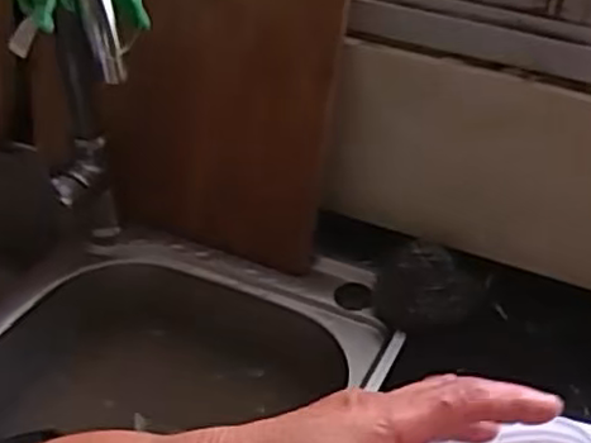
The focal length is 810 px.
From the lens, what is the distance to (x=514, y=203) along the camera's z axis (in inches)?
29.78

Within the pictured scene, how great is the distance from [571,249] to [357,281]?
0.214 meters

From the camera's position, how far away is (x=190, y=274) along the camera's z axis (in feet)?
2.769

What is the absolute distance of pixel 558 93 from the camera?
2.217 feet

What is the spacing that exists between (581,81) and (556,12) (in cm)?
6.3

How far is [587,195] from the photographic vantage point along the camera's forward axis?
722 mm

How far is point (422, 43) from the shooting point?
2.377 ft

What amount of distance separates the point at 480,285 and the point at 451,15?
0.861 ft

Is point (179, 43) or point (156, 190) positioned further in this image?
point (156, 190)

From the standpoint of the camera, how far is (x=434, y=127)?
73.1 cm

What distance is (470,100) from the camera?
709 mm

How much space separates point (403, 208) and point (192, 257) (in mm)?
221

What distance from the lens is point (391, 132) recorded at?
2.444ft

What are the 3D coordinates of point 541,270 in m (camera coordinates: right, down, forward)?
(0.248, 0.049, 0.787)

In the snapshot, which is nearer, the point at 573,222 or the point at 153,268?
the point at 573,222

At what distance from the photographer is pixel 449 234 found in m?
0.798

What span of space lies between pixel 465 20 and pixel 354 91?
0.379 ft

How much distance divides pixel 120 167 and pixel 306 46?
0.227 m

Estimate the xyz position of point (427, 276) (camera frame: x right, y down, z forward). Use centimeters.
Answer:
(12.5, 5.2, 74.6)

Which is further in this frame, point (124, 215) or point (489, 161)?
point (124, 215)

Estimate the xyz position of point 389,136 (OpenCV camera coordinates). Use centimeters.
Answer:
(8.9, -7.9, 74.8)
